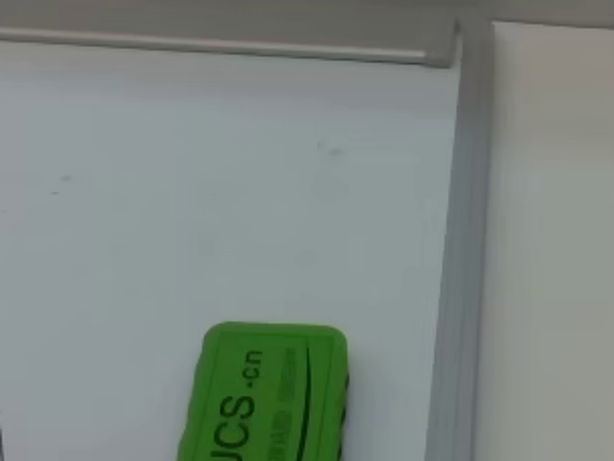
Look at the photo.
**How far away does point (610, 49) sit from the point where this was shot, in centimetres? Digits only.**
63.2

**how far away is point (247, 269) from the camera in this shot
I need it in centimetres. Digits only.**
52.0

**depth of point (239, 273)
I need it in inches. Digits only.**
20.4

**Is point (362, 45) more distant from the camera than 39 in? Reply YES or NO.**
NO.

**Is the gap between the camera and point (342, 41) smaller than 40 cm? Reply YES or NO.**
NO.

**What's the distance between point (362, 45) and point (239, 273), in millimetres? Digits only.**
170

